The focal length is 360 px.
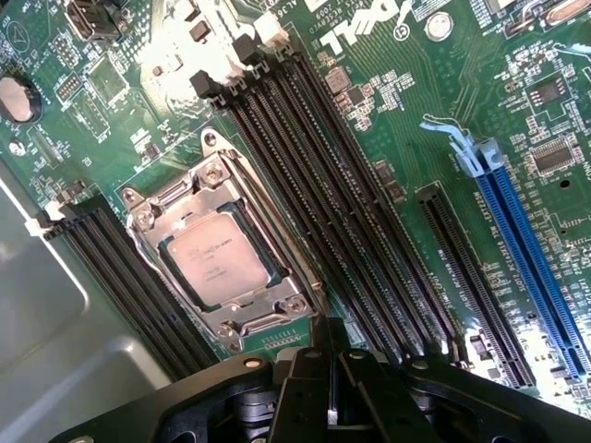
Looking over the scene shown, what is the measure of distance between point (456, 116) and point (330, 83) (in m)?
0.044

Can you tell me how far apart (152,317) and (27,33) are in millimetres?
148

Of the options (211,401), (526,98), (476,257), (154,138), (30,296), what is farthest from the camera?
(30,296)

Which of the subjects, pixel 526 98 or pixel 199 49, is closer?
pixel 526 98

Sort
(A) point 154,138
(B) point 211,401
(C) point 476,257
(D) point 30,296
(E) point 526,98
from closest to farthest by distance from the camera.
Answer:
1. (B) point 211,401
2. (E) point 526,98
3. (C) point 476,257
4. (A) point 154,138
5. (D) point 30,296

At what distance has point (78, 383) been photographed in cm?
18.5

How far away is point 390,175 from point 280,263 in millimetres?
59

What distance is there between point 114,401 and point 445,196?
19.8cm

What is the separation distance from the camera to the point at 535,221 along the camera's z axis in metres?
0.127

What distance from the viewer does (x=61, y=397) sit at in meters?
0.177

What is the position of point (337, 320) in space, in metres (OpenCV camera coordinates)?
(0.017, 0.038, 0.146)

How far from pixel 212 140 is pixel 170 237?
50 millimetres

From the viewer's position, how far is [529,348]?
0.145m

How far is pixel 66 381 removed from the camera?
181 mm

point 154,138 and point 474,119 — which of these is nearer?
point 474,119

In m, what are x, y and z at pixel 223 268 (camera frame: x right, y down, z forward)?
(-0.033, 0.019, 0.166)

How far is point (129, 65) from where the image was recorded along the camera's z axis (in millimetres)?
150

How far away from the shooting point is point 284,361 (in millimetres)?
111

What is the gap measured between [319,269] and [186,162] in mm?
75

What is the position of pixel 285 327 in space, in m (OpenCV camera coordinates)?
(-0.005, 0.050, 0.178)

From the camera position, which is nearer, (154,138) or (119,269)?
(154,138)

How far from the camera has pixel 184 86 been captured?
146 millimetres

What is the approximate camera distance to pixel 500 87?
0.376 feet
